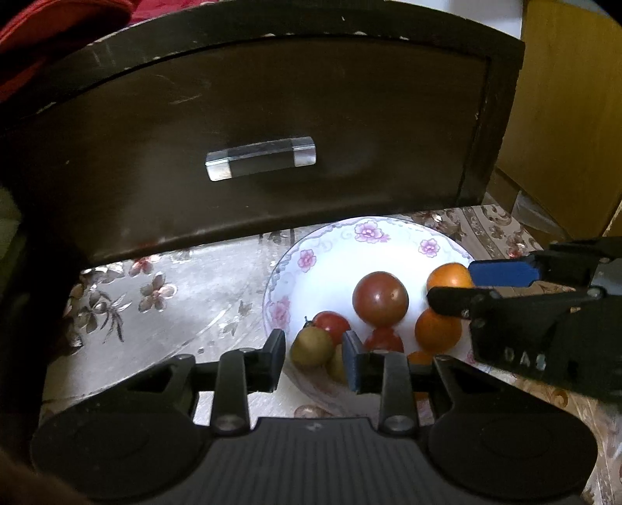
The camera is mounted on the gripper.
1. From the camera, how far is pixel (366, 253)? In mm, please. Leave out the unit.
264
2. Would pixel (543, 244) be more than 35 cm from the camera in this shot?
Yes.
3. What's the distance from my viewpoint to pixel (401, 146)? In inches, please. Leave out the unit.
10.0
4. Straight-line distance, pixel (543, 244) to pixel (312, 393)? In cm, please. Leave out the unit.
81.8
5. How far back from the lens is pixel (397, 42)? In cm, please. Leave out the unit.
17.6
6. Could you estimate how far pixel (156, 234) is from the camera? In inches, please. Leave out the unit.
10.6
